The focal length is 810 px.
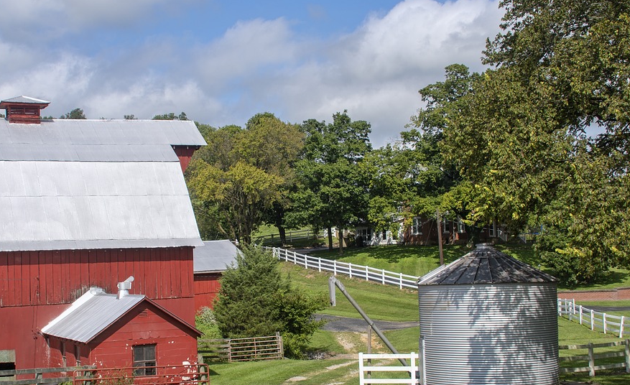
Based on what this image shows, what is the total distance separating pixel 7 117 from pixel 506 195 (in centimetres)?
2422

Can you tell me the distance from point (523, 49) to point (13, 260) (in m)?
18.7

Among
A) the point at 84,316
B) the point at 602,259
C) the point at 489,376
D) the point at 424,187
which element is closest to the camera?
the point at 602,259

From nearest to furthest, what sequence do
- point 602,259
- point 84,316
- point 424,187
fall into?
point 602,259 → point 84,316 → point 424,187

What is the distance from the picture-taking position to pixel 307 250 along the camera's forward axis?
78.5 metres

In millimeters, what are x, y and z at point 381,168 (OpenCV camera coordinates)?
(5246, -1918, 64994)

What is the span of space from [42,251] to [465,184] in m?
34.8

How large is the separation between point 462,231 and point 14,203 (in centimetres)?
4721

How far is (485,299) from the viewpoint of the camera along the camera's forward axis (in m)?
21.9

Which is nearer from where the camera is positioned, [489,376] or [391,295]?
[489,376]

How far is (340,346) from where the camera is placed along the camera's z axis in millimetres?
36103

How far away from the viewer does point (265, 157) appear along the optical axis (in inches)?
2677

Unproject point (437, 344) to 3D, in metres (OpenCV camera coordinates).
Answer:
(3.36, 4.19, 22.57)

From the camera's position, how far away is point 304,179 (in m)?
69.7

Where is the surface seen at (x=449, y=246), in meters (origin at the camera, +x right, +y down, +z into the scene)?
(11.12, 4.45, 68.04)

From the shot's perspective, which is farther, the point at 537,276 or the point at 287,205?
the point at 287,205

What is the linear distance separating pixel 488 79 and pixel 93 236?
16323mm

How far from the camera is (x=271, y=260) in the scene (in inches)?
1324

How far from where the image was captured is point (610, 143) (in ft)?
62.7

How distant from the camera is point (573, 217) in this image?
16.8m

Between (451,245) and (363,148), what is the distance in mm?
11364

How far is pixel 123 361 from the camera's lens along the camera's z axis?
23968mm

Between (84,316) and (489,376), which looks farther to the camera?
(84,316)
